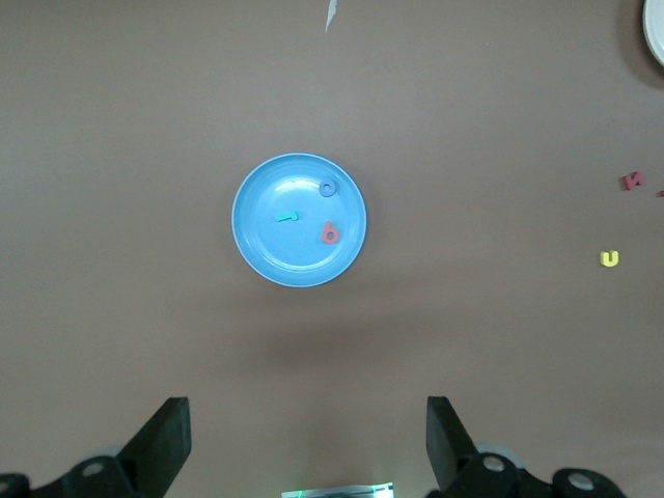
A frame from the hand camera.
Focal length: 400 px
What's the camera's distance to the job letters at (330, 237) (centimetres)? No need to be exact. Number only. 61
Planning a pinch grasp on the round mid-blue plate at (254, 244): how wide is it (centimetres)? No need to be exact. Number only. 20
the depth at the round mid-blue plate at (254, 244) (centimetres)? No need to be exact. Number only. 61
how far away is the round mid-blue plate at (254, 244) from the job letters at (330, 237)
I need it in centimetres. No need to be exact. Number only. 12
